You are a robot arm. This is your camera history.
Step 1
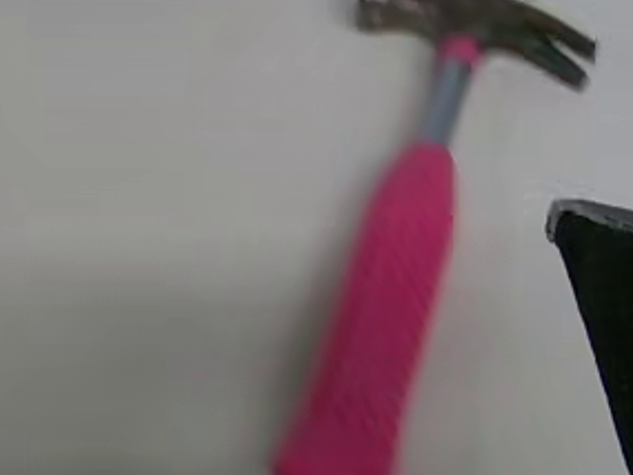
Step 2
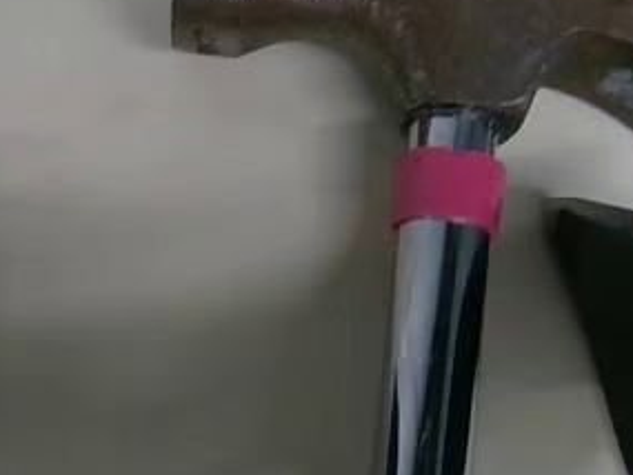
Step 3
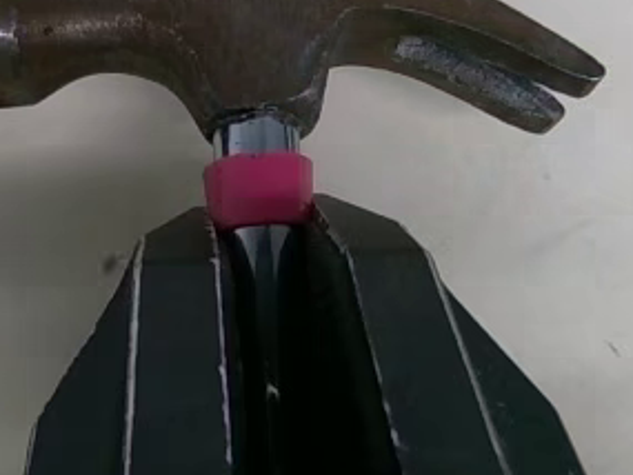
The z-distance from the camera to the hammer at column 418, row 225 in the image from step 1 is 21.5 cm.
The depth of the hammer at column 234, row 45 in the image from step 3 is 9.8 cm.
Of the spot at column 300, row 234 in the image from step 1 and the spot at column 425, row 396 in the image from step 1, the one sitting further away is the spot at column 300, row 234 in the image from step 1.
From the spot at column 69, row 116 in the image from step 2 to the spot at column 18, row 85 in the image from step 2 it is 0.8 cm.
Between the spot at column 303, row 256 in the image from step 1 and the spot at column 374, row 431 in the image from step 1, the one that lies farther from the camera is the spot at column 303, row 256 in the image from step 1.
